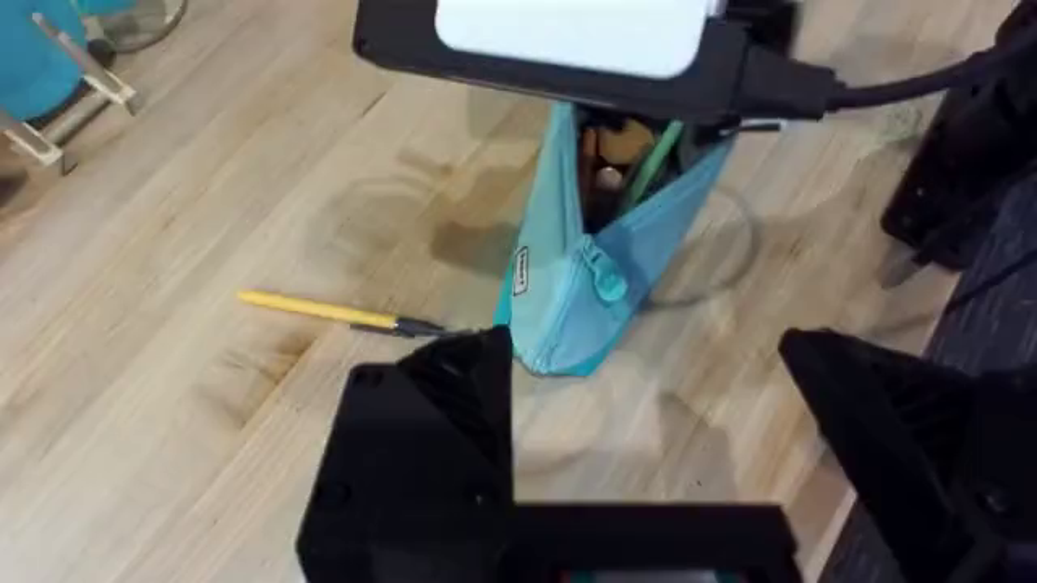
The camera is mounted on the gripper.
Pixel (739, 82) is 26.1 centimeters above the table.
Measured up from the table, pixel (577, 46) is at 25.9 centimeters.
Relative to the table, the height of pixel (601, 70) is 25.5 centimeters.
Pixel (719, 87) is 26.1 centimeters above the table.
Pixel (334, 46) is 0.0 centimeters above the table.
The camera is 40.2 centimeters above the table.
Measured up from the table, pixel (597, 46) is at 26.1 centimeters.
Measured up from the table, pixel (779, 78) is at 26.3 centimeters.
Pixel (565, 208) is 9.2 centimeters above the table.
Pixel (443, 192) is 0.0 centimeters above the table.
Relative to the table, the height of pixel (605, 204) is 2.8 centimeters.
